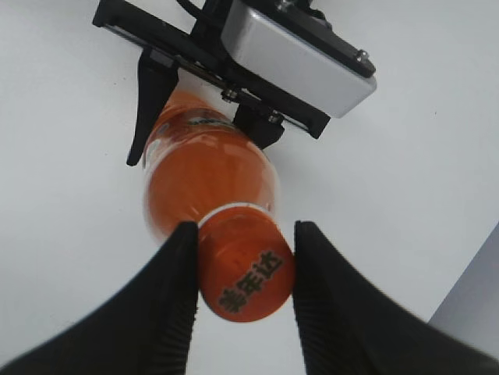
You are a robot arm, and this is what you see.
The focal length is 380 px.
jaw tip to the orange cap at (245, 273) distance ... 12mm
